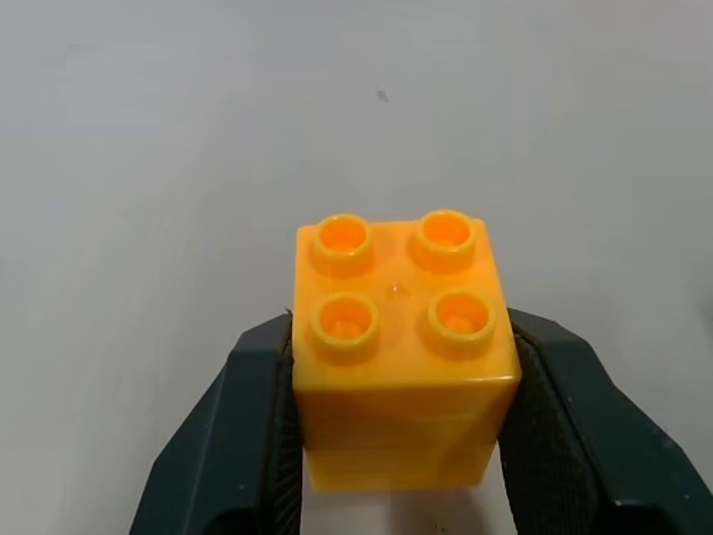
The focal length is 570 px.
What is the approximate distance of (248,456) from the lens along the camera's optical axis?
62 mm

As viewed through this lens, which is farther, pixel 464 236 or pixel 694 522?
pixel 464 236

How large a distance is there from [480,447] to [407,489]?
16 millimetres

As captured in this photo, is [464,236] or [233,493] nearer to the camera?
[233,493]

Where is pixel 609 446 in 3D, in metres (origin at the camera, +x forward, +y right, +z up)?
(0.061, 0.028, -0.020)

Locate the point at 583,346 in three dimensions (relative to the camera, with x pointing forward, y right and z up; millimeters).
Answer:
(76, 30, -11)

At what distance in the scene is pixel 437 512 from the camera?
0.311 ft

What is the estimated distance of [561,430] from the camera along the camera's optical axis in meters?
0.065

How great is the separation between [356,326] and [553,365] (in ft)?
0.090

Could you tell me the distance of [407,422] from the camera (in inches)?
3.31

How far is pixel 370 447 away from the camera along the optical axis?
89 mm

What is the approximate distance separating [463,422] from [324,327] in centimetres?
2.6

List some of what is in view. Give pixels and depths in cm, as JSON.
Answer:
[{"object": "orange-yellow cube", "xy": [404, 344], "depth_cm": 8.1}]

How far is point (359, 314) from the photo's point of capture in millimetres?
82

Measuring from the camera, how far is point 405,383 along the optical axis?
0.252ft

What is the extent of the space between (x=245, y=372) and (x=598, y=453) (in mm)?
43

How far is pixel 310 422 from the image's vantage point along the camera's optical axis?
0.082 meters
